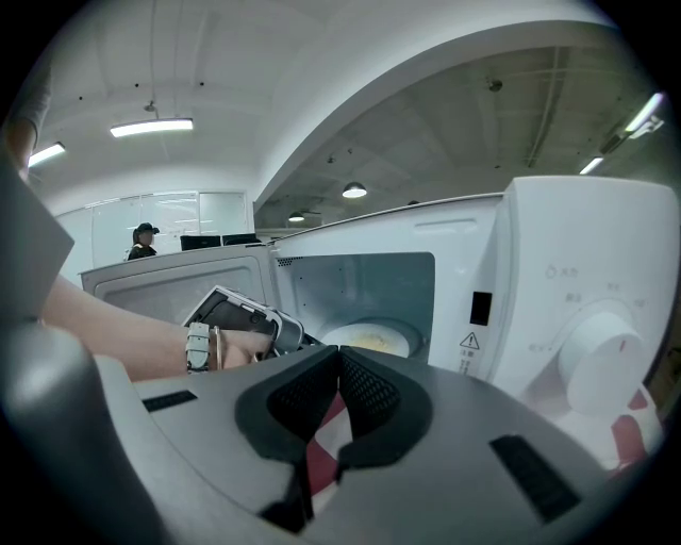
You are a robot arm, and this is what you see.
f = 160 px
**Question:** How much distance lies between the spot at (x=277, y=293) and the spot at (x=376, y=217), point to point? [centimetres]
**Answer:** 25.7 centimetres.

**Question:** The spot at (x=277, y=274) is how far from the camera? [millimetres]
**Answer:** 306 millimetres.

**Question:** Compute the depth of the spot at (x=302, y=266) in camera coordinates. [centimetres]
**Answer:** 35.8 centimetres.

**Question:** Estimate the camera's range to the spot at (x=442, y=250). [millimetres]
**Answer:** 97 millimetres.

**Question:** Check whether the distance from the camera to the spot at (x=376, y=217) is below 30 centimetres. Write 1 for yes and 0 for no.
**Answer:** 1

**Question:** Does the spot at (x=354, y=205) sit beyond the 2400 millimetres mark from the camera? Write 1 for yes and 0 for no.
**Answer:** 1

